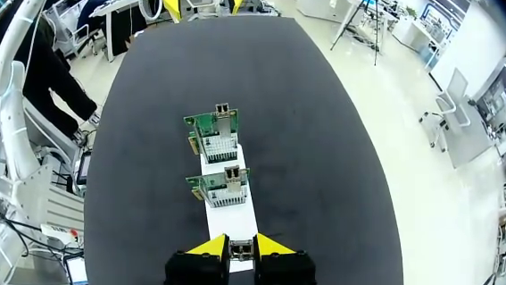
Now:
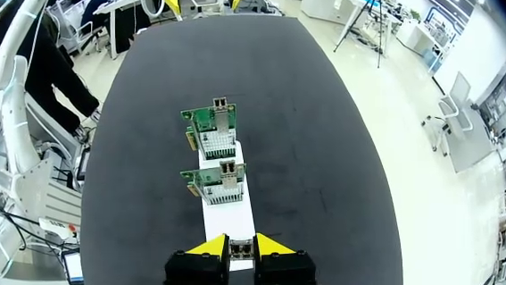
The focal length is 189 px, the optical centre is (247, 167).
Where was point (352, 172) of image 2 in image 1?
[350, 173]
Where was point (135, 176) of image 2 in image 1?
[137, 180]
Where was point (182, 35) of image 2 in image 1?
[180, 38]
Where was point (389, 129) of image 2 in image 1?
[387, 128]
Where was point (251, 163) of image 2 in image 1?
[253, 166]
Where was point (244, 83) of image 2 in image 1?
[244, 86]
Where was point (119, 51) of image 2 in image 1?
[115, 53]
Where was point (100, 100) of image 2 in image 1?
[98, 103]
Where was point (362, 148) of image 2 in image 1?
[361, 149]
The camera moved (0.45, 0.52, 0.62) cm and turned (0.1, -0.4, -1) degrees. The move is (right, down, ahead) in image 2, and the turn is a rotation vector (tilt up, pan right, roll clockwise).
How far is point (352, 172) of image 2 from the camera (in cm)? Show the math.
Same point in image 1: (350, 173)
Lens distortion: too large to triangulate
Depth by eye ≈ 34.1 cm
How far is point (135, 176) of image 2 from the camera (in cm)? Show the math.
Same point in image 1: (137, 180)
Lens distortion: too large to triangulate
Depth by eye ≈ 32.3 cm
